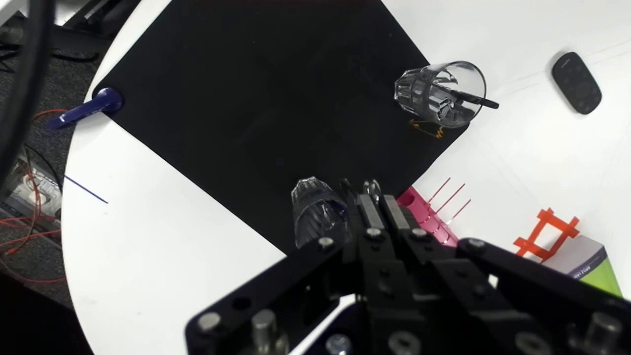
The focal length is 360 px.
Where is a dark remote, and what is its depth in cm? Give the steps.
Pixel: (573, 77)
Edges: (562, 92), (590, 74)
Apparent size = sqrt((590 - 562)**2 + (92 - 74)**2) = 33 px
Physical size ~ 5.3 cm
Distance = focal length * physical size / apparent size = 360 * 5.3 / 33 = 57.8 cm
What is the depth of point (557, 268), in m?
0.68
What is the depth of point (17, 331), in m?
1.12
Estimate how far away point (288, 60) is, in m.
0.50
